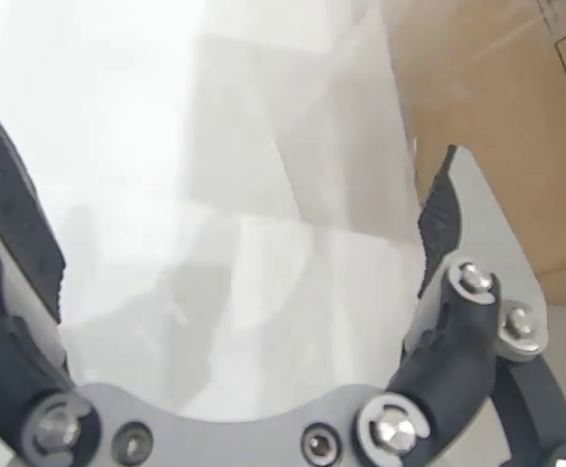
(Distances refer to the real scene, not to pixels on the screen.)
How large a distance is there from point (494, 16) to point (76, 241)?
237mm

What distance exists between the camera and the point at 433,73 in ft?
0.896

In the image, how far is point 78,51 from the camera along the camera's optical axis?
202 mm

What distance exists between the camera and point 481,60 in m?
0.241

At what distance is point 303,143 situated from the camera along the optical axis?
10.07 inches

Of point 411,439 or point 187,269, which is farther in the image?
point 187,269

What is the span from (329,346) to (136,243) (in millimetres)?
102

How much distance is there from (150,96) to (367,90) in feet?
0.485

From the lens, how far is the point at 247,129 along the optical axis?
0.240 metres

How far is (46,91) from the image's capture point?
19.0 cm

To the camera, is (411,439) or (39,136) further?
(39,136)

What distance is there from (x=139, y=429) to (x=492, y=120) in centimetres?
22.9

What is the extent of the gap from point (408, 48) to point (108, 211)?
22.2 cm

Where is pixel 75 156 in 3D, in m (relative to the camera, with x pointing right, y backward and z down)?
(-0.093, -0.191, -0.033)

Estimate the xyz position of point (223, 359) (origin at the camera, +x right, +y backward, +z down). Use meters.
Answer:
(-0.025, -0.203, 0.053)

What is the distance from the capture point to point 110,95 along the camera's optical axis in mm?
206

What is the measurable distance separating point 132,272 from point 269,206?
7.7cm

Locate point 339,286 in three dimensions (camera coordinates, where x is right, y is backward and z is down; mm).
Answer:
(28, -240, 26)

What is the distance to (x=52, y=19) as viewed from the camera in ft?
0.652

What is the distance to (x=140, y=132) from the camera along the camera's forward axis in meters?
0.209
